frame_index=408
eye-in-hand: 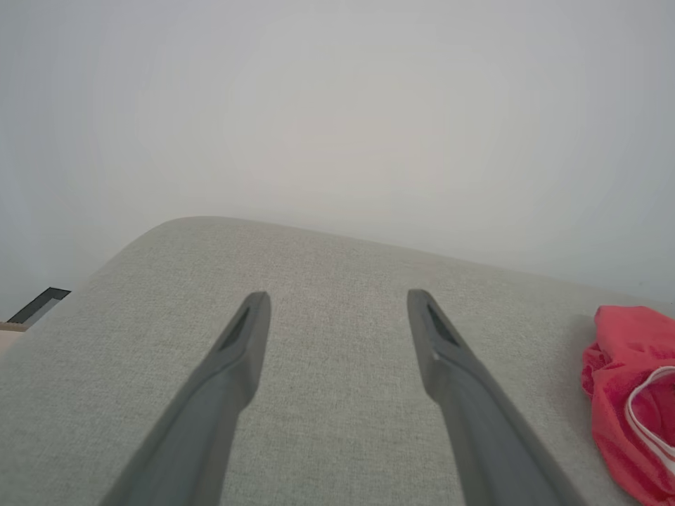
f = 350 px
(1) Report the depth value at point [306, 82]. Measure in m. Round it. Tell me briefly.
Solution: 0.49 m or so.
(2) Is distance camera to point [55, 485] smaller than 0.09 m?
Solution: no
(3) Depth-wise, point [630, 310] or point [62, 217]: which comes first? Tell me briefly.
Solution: Should be point [630, 310].
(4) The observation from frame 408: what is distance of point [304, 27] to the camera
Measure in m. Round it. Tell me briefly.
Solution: It's 0.45 m away.
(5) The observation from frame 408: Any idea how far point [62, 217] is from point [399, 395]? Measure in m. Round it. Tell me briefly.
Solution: 0.72 m or so.
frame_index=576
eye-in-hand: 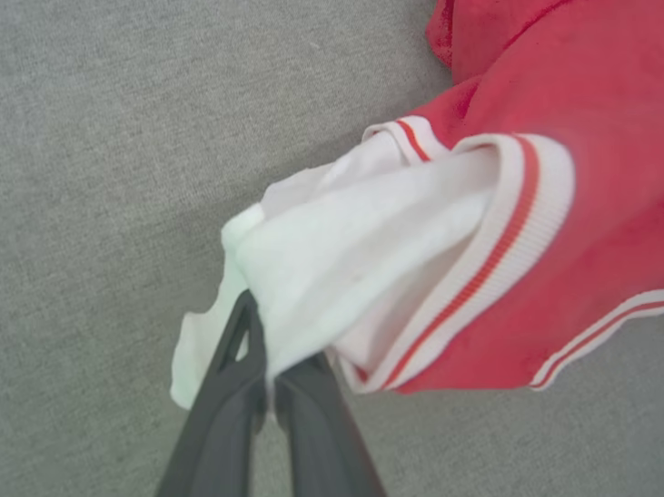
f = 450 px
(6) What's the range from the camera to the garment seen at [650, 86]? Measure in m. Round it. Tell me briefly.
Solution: Somewhere near 0.14 m.
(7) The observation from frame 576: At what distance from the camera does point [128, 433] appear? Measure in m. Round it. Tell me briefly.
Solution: Close to 0.15 m.
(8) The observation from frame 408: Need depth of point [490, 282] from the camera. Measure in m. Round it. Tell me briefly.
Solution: Depth: 0.39 m.
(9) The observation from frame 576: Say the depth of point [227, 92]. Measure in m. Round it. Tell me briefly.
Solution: Somewhere near 0.19 m.
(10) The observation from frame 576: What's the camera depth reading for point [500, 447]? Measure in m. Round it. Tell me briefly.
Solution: About 0.19 m.
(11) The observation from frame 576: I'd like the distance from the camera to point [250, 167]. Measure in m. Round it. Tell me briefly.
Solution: Depth: 0.18 m.
